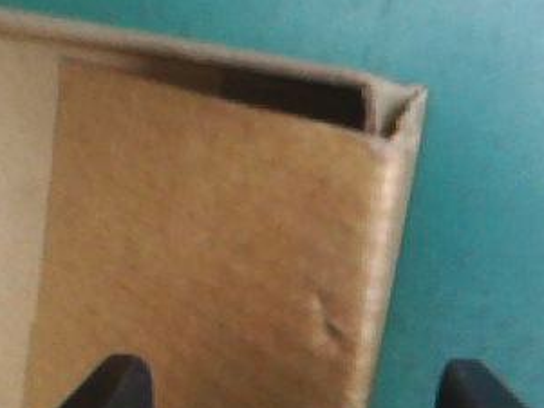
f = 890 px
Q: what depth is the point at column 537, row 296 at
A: About 21.0cm.
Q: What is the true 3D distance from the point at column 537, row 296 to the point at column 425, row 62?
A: About 6.1cm.
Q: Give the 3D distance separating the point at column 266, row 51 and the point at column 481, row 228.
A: About 6.6cm.
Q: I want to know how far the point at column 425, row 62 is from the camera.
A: About 20.7cm.
